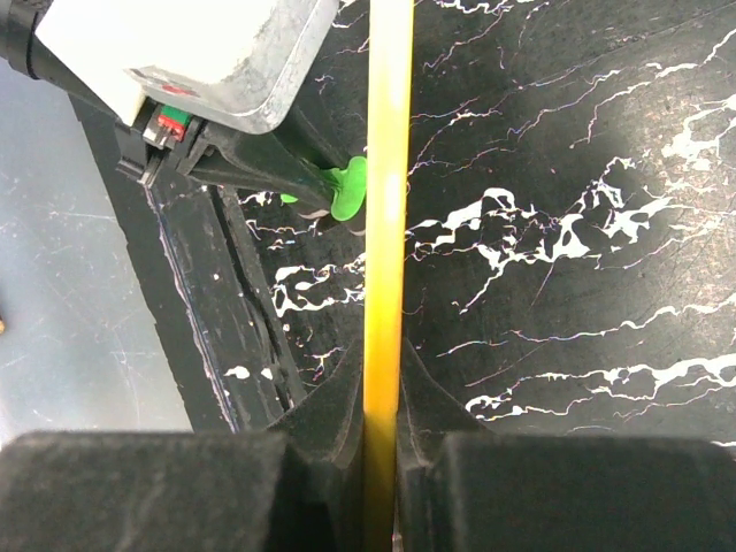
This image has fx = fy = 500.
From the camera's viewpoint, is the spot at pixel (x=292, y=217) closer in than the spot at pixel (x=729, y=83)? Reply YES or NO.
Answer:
NO
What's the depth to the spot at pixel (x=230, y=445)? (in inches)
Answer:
1.3 inches
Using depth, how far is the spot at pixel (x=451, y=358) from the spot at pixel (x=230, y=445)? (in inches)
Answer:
13.4 inches
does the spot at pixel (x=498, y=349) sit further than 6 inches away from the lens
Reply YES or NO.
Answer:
YES
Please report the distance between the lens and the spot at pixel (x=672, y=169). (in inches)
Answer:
10.8 inches
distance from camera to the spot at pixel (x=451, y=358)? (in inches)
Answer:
14.3 inches
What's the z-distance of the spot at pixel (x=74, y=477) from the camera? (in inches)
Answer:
1.3 inches
